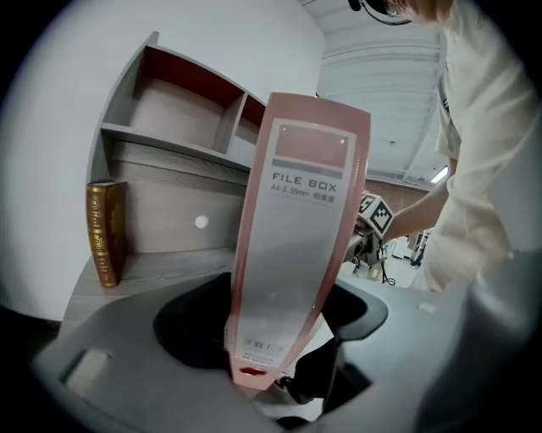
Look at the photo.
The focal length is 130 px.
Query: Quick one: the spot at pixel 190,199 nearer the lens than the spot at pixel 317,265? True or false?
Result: False.
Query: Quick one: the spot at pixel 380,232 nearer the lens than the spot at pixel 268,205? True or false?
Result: False.
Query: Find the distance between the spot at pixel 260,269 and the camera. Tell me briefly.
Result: Close to 76 mm.
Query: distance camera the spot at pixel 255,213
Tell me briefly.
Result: It's roughly 74 mm from the lens.
